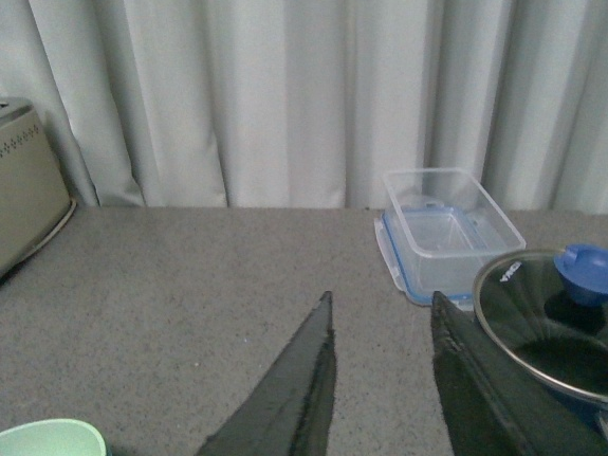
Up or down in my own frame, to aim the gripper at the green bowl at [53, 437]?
down
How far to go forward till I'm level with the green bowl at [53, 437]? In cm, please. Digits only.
10.0
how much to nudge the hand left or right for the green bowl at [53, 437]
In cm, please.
21.2 left
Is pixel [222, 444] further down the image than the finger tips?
yes
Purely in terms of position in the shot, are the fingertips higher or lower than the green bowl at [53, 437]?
higher
